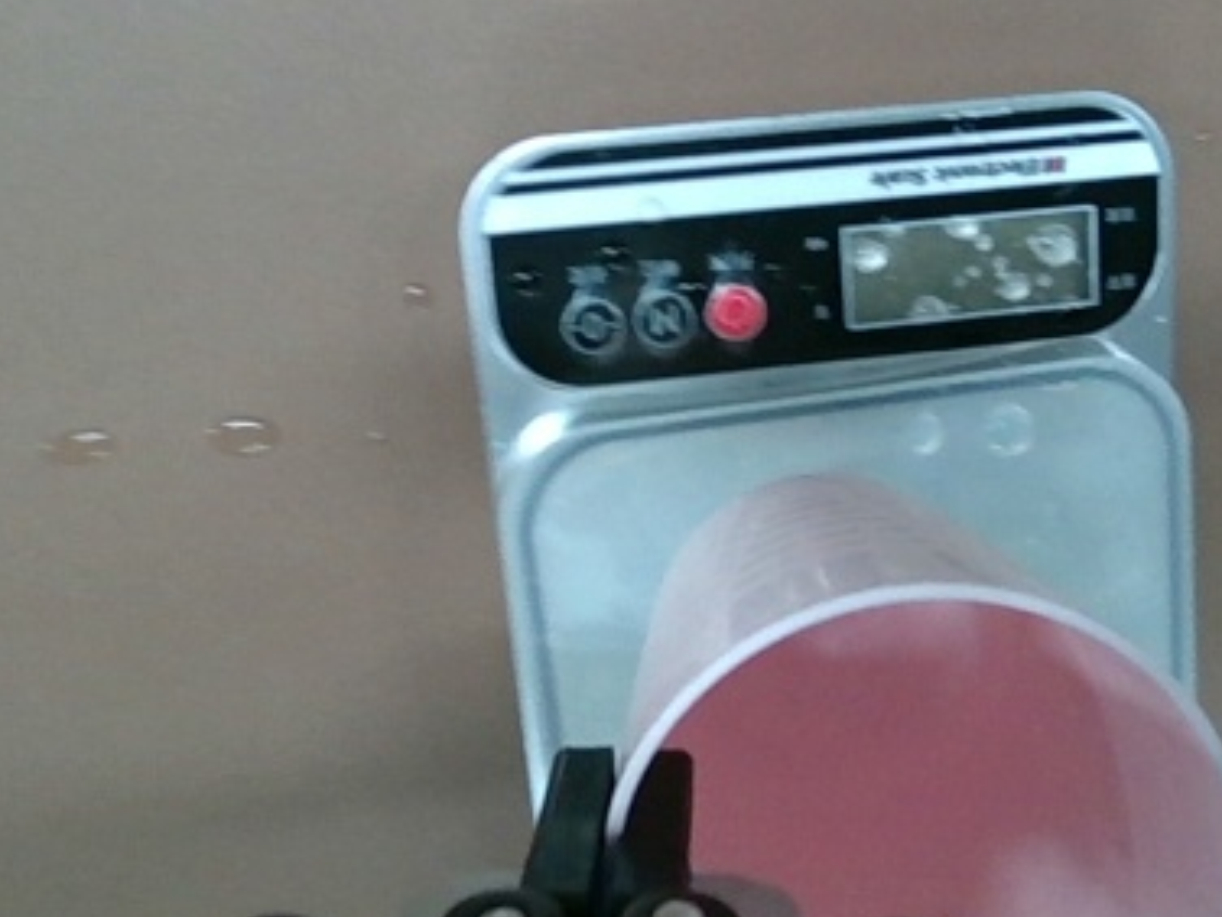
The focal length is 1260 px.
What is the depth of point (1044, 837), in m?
0.197
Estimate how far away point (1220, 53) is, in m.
0.280
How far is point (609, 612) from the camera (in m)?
0.257
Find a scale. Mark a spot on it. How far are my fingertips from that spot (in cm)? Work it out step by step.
Where the fingertips would meet: at (620, 828), depth ≈ 16.4 cm
Scale: at (908, 297), depth ≈ 26.3 cm
Forward = object depth - fingertip depth = 26.3 - 16.4 = 9.9 cm
Right of the fingertips ≈ 5.4 cm
Down from the fingertips ≈ -7.4 cm
Straight-line distance = sqrt(forward^2 + right^2 + down^2) = sqrt(9.9^2 + 5.4^2 + (-7.4)^2) = 13.5 cm
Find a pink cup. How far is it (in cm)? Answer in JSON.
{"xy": [924, 743], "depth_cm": 22.0}
